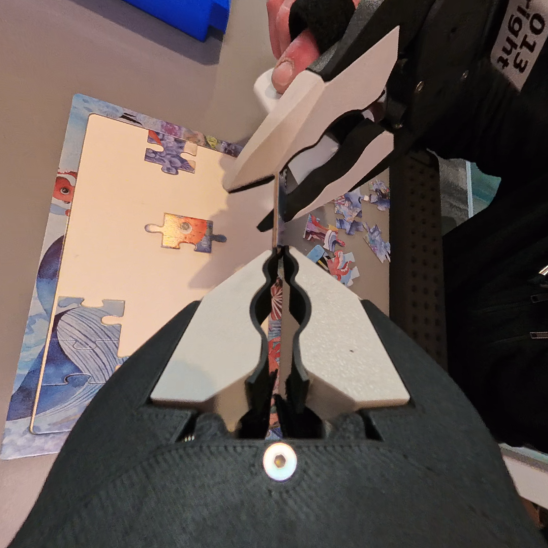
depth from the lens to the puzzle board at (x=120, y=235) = 0.25 metres.
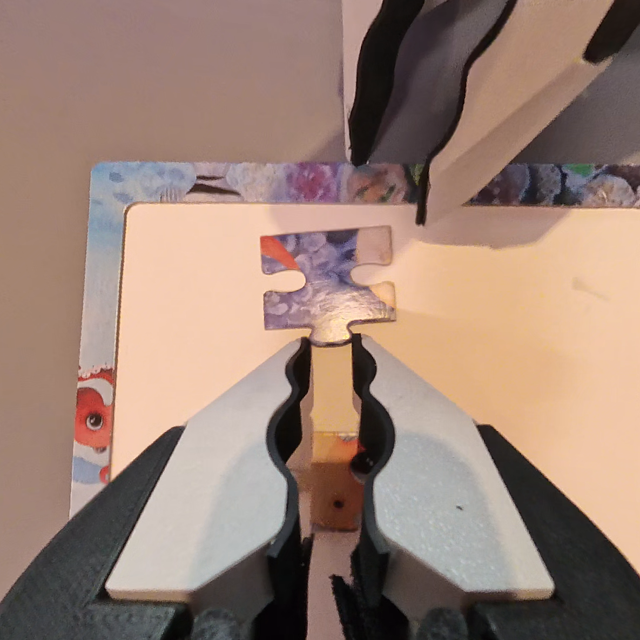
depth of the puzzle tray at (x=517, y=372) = 0.15 metres.
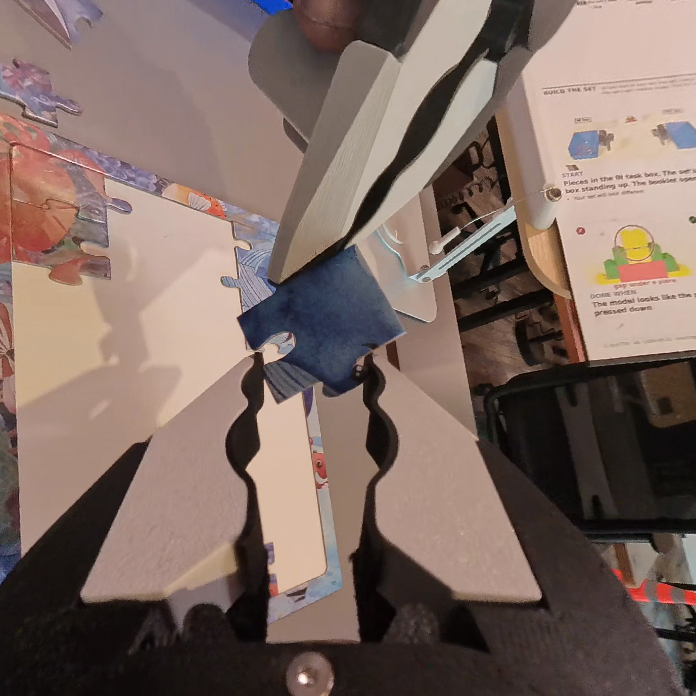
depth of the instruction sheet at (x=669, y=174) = 0.36 metres.
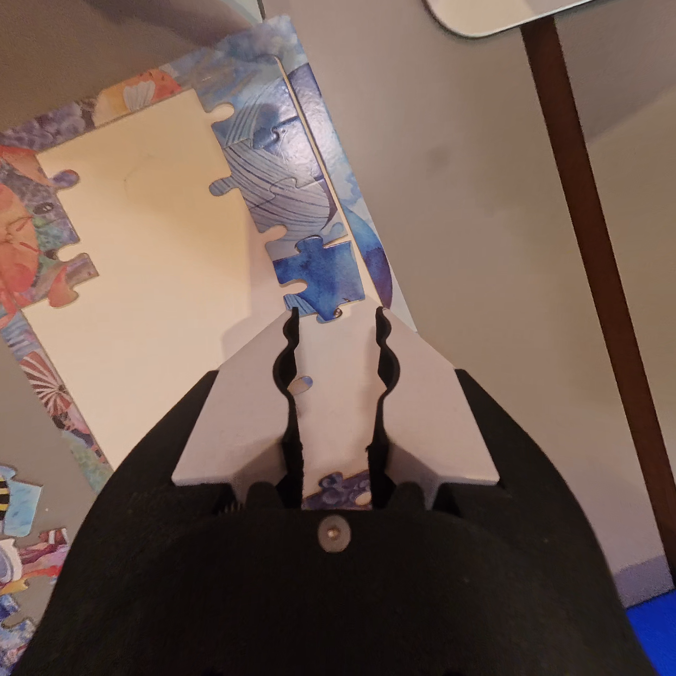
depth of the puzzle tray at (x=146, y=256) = 0.16 metres.
